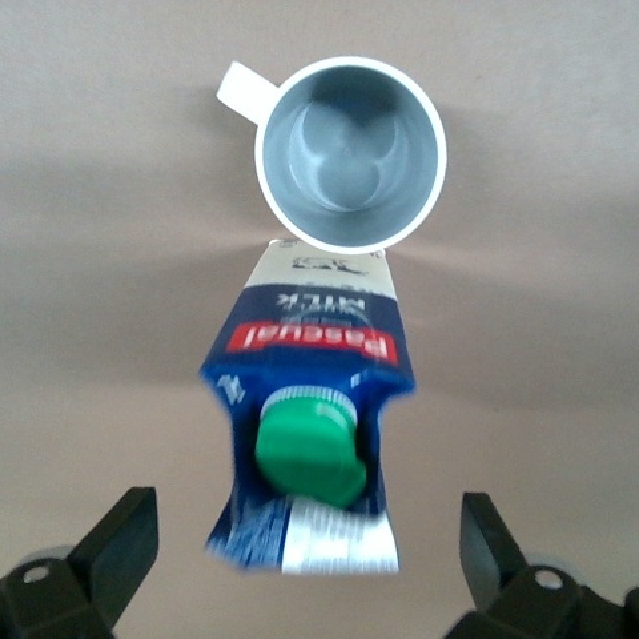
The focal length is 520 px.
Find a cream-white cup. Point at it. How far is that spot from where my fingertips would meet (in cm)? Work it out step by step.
Where the fingertips would meet: at (309, 520), depth ≈ 16.4 cm
Cream-white cup: at (350, 149), depth ≈ 30.8 cm
Ahead = object depth − fingertip depth = 30.8 − 16.4 = 14.4 cm
Right of the fingertips ≈ 1.5 cm
Down from the fingertips ≈ -16.7 cm
Distance = √(ahead² + right² + down²) = √(14.4² + 1.5² + (-16.7)²) = 22.1 cm
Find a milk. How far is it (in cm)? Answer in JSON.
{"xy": [313, 426], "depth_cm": 15.8}
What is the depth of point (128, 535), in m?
0.131
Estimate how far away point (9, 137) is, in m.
0.307
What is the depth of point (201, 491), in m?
0.398
